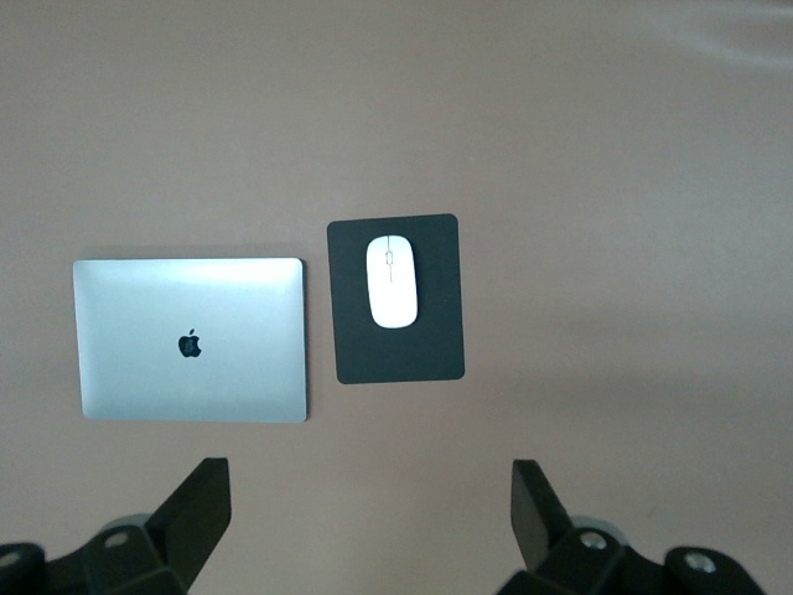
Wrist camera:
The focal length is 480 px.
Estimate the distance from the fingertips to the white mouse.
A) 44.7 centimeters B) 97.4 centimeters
A
